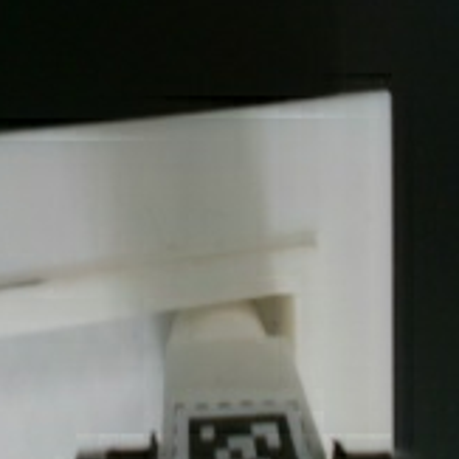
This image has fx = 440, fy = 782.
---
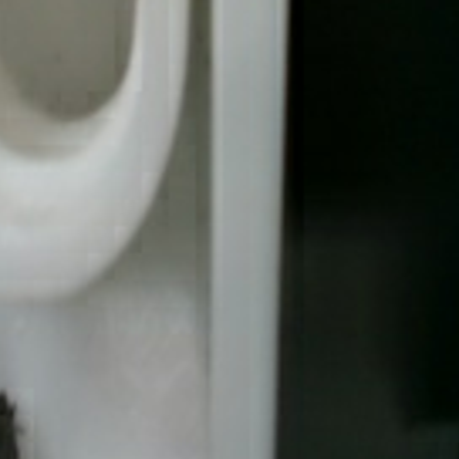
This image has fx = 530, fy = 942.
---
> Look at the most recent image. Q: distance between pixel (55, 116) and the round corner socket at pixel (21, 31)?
1 centimeter
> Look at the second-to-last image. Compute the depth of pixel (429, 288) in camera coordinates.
15 centimeters
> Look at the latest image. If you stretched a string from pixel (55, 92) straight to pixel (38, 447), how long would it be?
4 centimeters
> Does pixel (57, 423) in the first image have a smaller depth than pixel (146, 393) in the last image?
no
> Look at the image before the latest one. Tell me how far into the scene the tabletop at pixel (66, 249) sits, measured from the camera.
11 centimeters
